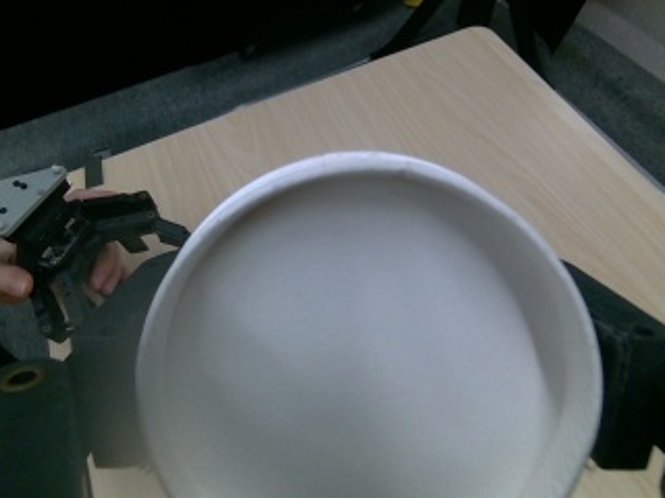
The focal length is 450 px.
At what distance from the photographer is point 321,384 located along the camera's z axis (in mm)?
76

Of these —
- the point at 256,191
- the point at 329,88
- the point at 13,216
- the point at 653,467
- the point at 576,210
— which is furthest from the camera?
the point at 329,88

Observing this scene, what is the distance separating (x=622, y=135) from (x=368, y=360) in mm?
1516

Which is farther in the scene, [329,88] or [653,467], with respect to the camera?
[329,88]

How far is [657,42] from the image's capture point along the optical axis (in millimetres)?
1426

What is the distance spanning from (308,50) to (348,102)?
3.604 feet

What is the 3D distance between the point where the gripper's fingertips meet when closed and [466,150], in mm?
417

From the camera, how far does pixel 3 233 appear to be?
0.276m

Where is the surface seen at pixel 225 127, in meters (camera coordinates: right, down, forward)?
(-0.126, -0.142, 0.523)

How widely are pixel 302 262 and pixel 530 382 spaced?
44mm

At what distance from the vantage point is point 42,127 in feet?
4.664

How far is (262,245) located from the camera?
71mm

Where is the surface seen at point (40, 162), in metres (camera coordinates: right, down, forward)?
(-0.909, -0.269, 1.353)

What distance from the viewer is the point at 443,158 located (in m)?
0.485

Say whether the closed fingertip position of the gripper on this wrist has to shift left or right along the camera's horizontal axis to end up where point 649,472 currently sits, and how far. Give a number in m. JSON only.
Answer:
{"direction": "right", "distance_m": 0.230}

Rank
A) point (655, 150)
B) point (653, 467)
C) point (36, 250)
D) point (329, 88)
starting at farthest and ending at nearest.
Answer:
point (655, 150), point (329, 88), point (653, 467), point (36, 250)

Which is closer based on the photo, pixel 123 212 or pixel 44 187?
pixel 44 187

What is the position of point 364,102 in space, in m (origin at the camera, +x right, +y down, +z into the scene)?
(0.037, -0.172, 0.530)

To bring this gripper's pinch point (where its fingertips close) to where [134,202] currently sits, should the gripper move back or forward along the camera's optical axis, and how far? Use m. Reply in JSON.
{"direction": "forward", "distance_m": 0.239}

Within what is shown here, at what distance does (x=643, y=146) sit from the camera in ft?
4.233

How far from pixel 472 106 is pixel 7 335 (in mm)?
1276

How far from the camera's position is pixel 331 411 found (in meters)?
0.077

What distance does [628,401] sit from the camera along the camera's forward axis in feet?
0.241

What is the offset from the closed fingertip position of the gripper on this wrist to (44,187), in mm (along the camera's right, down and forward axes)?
(-196, -47, 178)

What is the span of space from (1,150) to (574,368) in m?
1.744

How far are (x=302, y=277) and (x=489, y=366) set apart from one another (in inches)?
1.39

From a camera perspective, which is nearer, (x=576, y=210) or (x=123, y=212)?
(x=123, y=212)
